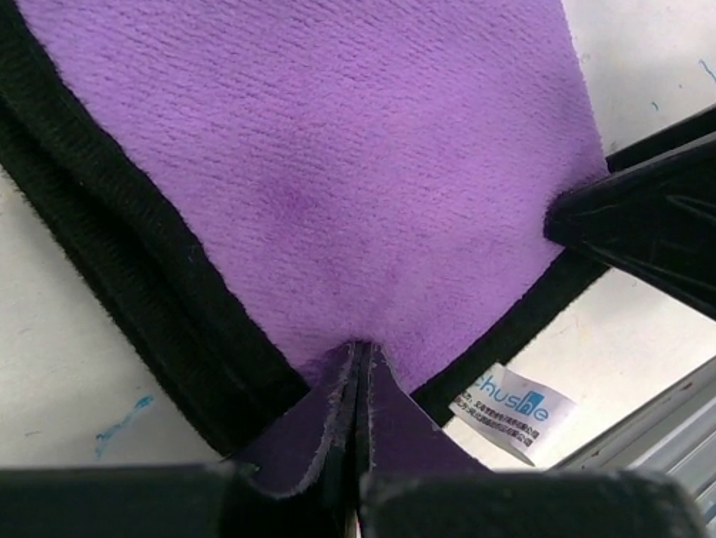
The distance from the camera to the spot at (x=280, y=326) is 5.1 in.
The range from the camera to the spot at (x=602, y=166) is 6.8 in.
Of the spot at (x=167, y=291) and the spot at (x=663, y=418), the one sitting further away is the spot at (x=663, y=418).
